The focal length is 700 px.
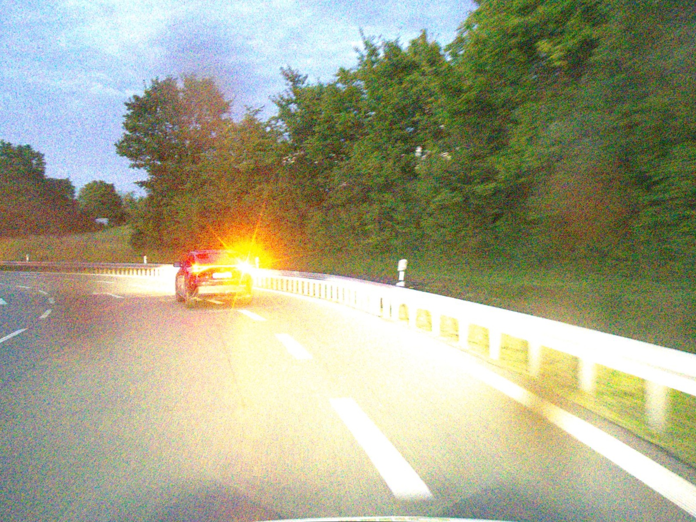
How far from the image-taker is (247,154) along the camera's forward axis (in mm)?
41255

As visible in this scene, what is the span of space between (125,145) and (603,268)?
4119cm

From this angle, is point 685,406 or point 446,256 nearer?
point 685,406

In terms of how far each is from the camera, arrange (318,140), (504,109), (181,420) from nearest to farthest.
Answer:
(181,420) → (504,109) → (318,140)

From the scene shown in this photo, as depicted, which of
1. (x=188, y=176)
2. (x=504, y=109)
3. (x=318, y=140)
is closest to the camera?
(x=504, y=109)

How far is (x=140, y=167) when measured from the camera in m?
47.9

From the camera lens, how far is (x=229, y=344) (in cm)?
1230

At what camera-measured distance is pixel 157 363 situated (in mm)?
10511

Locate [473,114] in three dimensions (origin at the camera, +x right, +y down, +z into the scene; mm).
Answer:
(3672, -4081, 20488)

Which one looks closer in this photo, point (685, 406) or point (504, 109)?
point (685, 406)

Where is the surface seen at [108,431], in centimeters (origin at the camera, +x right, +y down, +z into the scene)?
(-215, 146, 635)

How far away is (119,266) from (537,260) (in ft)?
116

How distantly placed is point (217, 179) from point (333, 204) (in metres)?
14.0

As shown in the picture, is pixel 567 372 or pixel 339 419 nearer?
pixel 339 419

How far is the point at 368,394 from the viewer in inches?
305

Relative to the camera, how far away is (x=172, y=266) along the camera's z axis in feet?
145

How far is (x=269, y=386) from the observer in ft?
27.3

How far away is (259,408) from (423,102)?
20.6 metres

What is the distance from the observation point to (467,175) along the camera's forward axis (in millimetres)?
19719

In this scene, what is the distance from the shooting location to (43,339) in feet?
45.8

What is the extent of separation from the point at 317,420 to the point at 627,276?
899cm

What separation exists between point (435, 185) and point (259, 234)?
18597 millimetres

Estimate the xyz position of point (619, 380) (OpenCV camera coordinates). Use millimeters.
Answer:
(3237, 1360, 8345)
